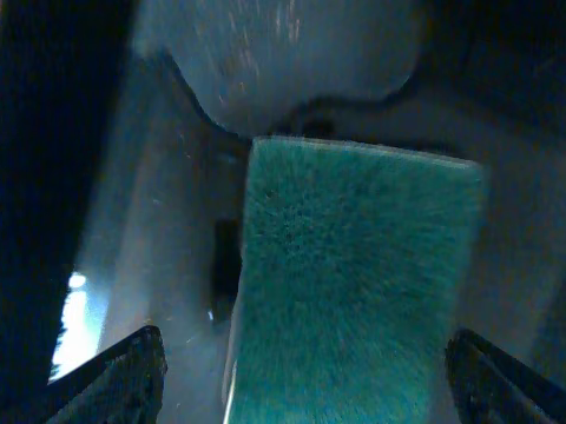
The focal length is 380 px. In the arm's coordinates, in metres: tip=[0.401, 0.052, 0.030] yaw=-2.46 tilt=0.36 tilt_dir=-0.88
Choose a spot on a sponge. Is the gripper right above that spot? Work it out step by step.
Sponge: at (357, 271)
Spot straight below the gripper: (303, 345)
Offset right in the image: about 0.013 m
Offset up in the image: about 0.019 m
Image right, in the arm's axes = (cos(yaw), sin(yaw)) = (cos(-2.46), sin(-2.46)) = (-0.777, -0.630)
Image up, in the arm's axes = (-sin(yaw), cos(yaw)) = (0.630, -0.777)
Move = offset right * image right + offset up * image up = 0.013 * (-0.777, -0.630) + 0.019 * (0.630, -0.777) = (0.002, -0.023) m
Target = tip + move = (0.401, 0.052) + (0.002, -0.023) = (0.403, 0.029) m
Length of the move = sqrt(0.002^2 + (-0.023)^2) = 0.023 m
Lined up (within 0.02 m)? 0.023 >= 0.02, so no
